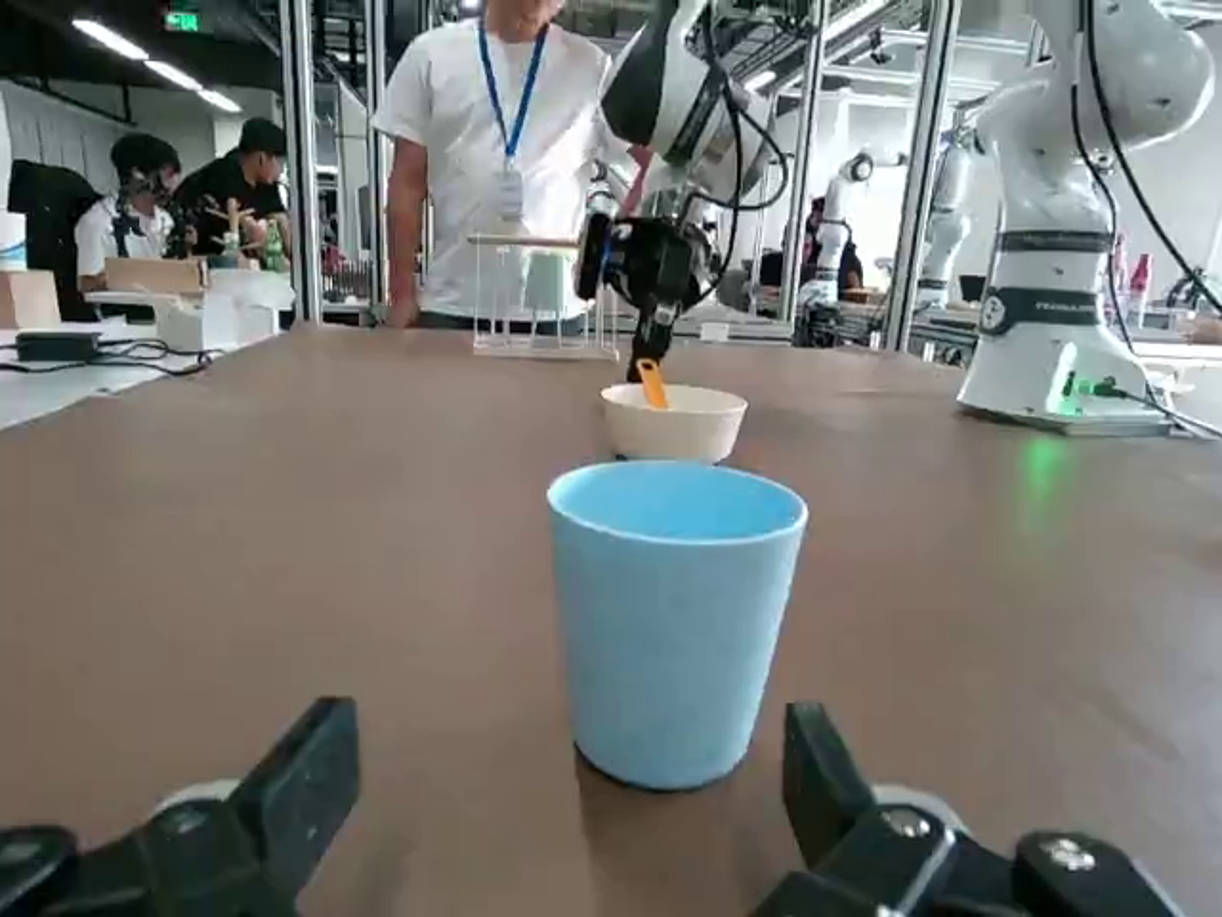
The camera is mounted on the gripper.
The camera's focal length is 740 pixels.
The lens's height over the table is 15.3 cm.
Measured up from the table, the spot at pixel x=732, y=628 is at 5.9 cm.
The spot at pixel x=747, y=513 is 7.6 cm above the table.
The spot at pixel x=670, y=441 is 2.4 cm above the table.
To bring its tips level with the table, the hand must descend 6.1 cm.
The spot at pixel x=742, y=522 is 7.3 cm above the table.
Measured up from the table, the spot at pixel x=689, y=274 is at 14.2 cm.
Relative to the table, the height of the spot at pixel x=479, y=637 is 0.0 cm.
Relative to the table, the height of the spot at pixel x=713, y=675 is 4.4 cm.
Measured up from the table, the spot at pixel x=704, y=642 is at 5.6 cm.
